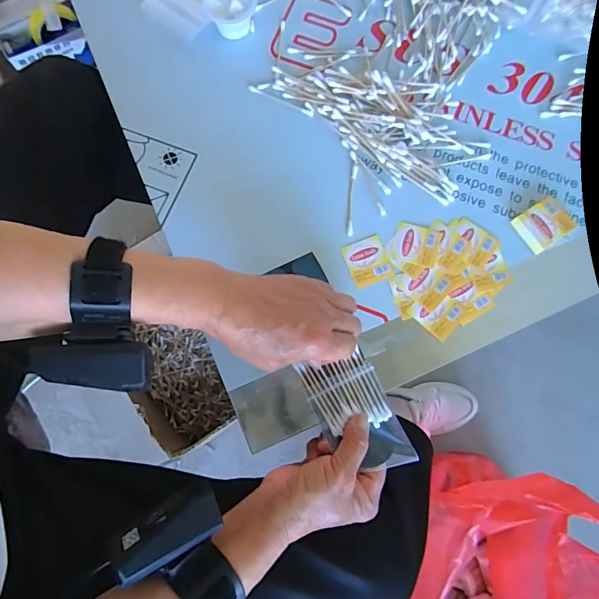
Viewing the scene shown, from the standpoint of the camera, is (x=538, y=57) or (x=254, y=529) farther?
(x=538, y=57)

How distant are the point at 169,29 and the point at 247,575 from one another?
516 millimetres

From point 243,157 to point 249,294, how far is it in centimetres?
18.3

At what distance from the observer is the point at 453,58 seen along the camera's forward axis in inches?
17.38

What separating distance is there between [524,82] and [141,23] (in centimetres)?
41.5

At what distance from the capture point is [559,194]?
413mm

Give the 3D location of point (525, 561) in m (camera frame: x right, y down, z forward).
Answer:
(0.352, 0.408, 0.642)

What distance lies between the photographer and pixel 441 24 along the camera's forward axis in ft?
1.44

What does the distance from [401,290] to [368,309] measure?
36mm

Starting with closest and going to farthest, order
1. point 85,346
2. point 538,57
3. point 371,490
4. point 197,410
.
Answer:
point 85,346 < point 371,490 < point 538,57 < point 197,410

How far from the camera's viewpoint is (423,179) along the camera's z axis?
0.41 meters

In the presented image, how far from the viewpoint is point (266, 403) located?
14.51 inches

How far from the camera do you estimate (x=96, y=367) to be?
0.869 ft

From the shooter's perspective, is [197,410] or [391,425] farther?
[197,410]

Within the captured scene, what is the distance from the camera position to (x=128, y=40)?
44.0 cm

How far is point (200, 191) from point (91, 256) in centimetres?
17.2

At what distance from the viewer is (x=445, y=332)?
0.38 meters

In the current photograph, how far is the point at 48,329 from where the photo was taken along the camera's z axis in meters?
0.28

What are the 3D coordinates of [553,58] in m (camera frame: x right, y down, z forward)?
(0.272, -0.258, 0.441)

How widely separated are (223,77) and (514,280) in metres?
0.36

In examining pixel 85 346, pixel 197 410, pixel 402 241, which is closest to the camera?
pixel 85 346

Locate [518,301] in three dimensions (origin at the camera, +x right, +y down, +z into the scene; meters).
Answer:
(0.208, 0.002, 0.390)
